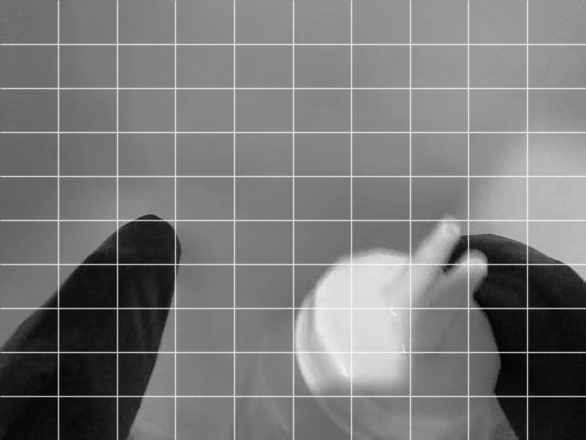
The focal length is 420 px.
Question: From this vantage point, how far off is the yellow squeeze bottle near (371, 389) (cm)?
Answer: Around 7 centimetres.

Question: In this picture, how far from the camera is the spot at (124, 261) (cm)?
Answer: 7 centimetres, roughly.

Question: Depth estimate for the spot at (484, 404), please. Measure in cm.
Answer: It's roughly 8 centimetres from the lens.

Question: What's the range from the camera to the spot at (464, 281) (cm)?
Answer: 7 centimetres, roughly.

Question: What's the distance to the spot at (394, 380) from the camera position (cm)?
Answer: I'd estimate 7 centimetres.

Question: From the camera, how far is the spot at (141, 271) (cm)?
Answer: Around 7 centimetres.

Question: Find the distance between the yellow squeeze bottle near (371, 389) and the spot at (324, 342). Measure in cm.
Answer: Best guess: 1 centimetre.

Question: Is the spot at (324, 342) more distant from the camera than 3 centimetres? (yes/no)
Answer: yes

